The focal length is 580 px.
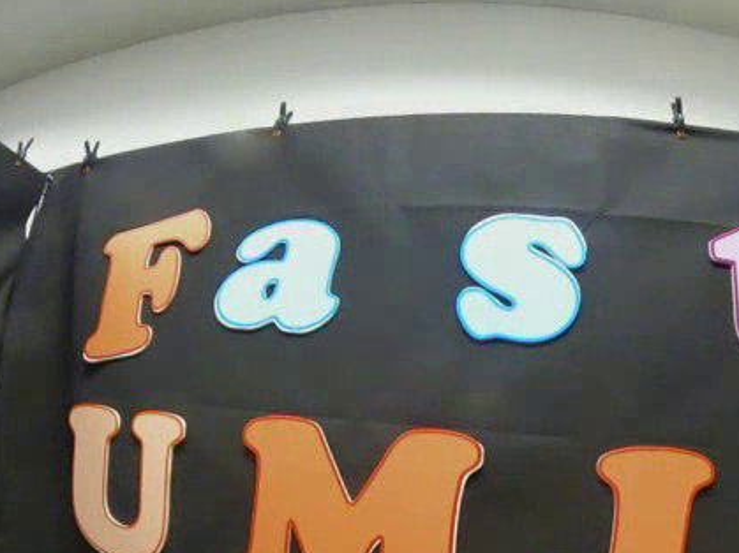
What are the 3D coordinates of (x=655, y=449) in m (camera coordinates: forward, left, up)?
(0.646, -0.377, -0.246)

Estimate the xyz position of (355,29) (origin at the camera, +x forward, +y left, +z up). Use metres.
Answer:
(1.366, 0.058, 0.751)

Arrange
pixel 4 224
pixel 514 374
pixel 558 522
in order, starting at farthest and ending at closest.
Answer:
pixel 4 224 → pixel 514 374 → pixel 558 522

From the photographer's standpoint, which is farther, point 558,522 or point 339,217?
point 339,217

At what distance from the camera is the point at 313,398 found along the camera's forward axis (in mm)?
814

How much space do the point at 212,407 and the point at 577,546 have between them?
0.596 meters

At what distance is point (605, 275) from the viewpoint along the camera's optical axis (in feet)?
2.602

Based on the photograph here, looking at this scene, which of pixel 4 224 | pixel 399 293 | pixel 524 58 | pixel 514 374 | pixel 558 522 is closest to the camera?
pixel 558 522

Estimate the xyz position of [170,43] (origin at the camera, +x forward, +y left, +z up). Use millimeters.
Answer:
(1355, 543, 750)

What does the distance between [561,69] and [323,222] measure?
2.811 feet

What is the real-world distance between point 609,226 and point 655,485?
0.452 m

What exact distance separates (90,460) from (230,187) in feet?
2.036

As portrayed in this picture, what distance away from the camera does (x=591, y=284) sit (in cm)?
79.1

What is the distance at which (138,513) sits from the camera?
2.671 ft

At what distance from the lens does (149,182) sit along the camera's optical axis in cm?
113.4

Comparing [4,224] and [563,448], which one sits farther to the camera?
[4,224]

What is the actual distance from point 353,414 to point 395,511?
168 millimetres

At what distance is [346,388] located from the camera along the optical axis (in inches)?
31.79

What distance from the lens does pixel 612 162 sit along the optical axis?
35.63 inches

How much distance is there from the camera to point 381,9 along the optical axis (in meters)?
1.403

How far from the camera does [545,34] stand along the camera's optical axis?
4.609ft

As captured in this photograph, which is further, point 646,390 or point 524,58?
point 524,58

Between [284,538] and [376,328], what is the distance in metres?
0.375
